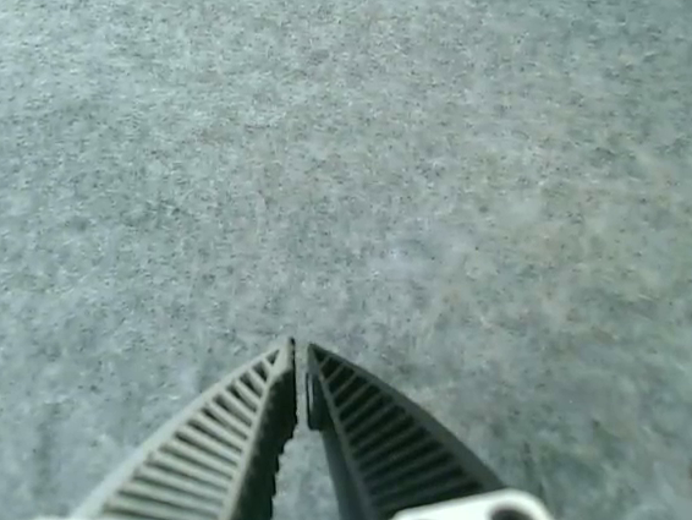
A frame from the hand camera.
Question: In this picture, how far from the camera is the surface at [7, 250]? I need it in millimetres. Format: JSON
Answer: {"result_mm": 194}

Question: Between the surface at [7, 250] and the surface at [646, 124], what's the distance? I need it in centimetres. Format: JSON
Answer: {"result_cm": 24.1}

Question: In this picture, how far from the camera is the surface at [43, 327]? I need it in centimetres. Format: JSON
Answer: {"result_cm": 18.1}

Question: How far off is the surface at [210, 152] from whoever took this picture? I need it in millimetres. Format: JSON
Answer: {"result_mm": 211}

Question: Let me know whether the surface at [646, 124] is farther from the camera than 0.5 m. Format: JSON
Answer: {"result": false}

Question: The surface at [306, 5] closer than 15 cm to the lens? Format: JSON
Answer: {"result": false}

